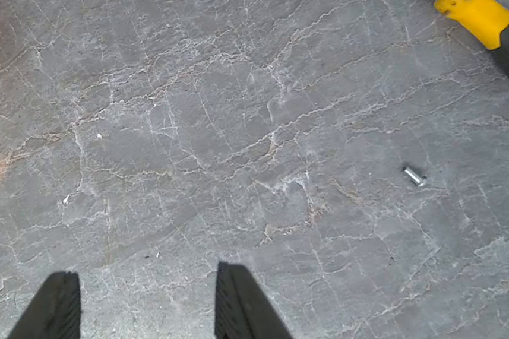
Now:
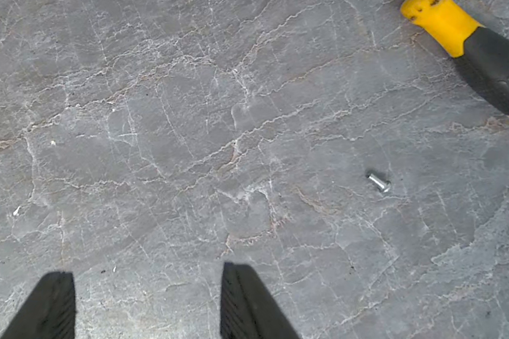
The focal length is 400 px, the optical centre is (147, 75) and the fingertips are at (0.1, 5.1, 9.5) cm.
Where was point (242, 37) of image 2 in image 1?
[276, 34]
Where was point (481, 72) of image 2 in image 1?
out of view
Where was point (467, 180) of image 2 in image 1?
out of view
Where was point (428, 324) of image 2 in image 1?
[473, 317]
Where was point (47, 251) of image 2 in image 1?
[95, 237]
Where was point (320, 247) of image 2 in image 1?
[358, 238]
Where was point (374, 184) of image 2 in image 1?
[409, 177]
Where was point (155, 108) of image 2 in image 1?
[194, 103]
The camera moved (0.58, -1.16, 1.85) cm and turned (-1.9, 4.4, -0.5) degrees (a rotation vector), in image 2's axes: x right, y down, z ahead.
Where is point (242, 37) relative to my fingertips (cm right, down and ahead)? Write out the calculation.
Same point in image 1: (276, 34)
Lens distortion: small
Corrected for the turn = (276, 34) rotated by (1.9, -4.4, 0.5) degrees = (244, 23)
Shift in y = 23 - 37 = -14 px
Pixels from centre = 23 - 75 = -52 px
Depth = (focal length · move down - pixels from centre · move ahead) / shift = (400 · (-1.16) - (-52) · 1.85) / (-14) = (-464 - (-96.2)) / (-14) = -367.8 / (-14) = 26.3 cm
Right of the camera ≈ 6.2 cm
Down from the camera ≈ -2.3 cm
Offset = (right, down, depth) - fingertips = (6.2, -2.3, 26.3) - (0.1, 5.1, 9.5) = (6.1, -7.4, 16.8) cm
Between the fingers? no
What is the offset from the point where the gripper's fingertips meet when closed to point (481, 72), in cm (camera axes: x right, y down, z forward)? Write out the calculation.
Same point in image 1: out of view, so can't triangulate
Depth ≈ 24.0 cm
Right of the camera = (x - centre x) · depth / focal length = (481 - 147) · 24.0 / 400 = 20.0 cm
Down from the camera = (y - centre y) · depth / focal length = (72 - 75) · 24.0 / 400 = -0.2 cm
Offset = (right, down, depth) - fingertips = (20.0, -0.2, 24.0) - (0.1, 5.1, 9.5) = (19.9, -5.3, 14.5) cm
Between the fingers? no
